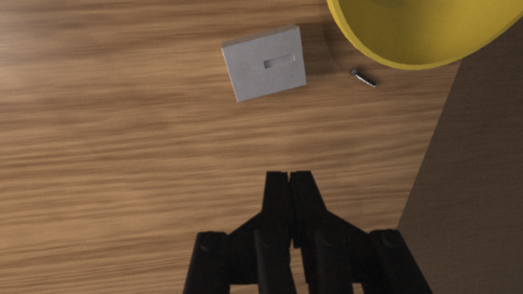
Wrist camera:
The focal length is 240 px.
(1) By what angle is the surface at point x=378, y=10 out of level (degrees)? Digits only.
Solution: 35
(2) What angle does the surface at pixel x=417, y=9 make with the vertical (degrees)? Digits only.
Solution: 54
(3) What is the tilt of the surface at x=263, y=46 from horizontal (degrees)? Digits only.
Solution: 0
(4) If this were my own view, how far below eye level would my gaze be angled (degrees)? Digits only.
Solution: 57
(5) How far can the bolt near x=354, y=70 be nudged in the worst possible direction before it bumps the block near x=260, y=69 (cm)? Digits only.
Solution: 5
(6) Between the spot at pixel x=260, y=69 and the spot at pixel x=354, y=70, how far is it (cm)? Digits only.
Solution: 10
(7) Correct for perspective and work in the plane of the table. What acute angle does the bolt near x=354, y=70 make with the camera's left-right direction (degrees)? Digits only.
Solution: 30
